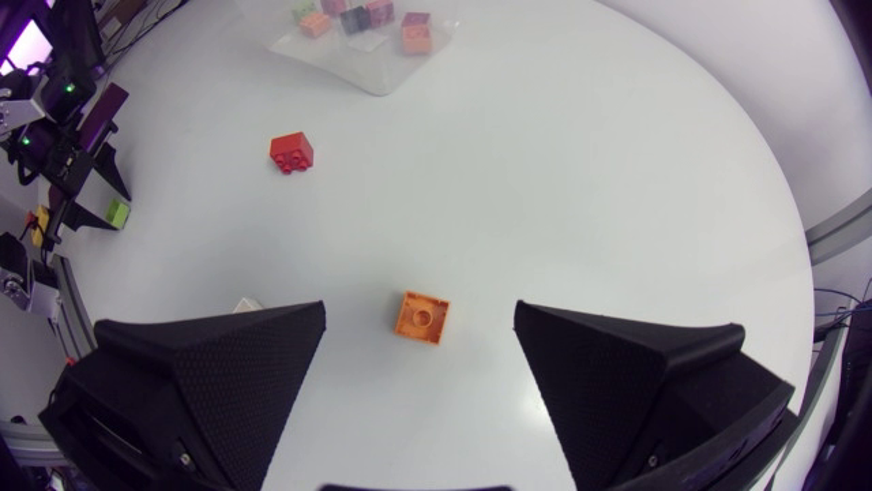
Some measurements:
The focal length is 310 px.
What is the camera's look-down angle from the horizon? 73°
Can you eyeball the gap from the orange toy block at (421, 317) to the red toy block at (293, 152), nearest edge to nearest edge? 0.144m
